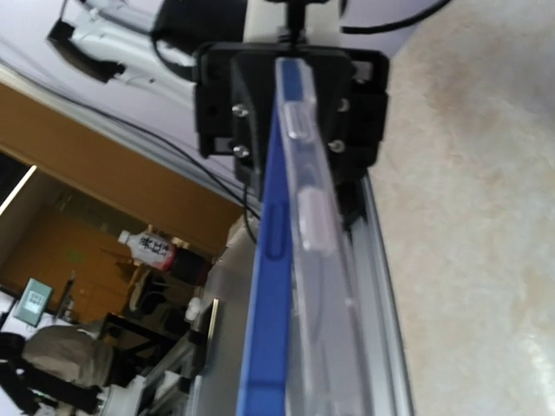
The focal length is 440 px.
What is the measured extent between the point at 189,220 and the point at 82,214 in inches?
188.29

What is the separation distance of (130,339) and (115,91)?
3317mm

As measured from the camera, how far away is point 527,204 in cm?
31.8

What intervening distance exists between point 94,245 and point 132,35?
605.0cm

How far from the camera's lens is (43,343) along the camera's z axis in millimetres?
2378

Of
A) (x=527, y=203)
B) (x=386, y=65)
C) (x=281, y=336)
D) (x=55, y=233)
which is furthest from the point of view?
(x=55, y=233)

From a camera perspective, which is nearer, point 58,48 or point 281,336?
point 281,336

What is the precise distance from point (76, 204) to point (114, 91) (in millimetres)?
5694

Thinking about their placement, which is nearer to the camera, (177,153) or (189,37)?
(189,37)

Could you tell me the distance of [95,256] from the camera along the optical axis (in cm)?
596.1

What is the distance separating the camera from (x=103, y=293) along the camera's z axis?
20.889ft

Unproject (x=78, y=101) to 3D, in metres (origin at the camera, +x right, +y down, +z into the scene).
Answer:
(-0.373, -0.204, 0.793)

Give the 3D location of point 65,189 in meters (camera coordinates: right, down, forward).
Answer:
(-2.935, -0.268, 5.903)

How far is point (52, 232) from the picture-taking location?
5.757 metres

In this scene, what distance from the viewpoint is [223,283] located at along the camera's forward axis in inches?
35.86

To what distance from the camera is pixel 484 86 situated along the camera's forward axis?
435mm

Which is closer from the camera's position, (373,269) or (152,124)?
(373,269)

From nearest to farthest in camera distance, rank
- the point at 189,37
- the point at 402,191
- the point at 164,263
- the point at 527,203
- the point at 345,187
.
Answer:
1. the point at 189,37
2. the point at 527,203
3. the point at 402,191
4. the point at 345,187
5. the point at 164,263

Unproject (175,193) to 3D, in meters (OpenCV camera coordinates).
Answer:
(-0.385, -0.058, 1.724)

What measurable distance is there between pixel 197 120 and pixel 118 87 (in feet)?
2.058

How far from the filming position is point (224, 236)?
1788mm

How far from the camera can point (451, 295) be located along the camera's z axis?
350 millimetres

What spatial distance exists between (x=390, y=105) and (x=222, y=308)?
1.602 ft
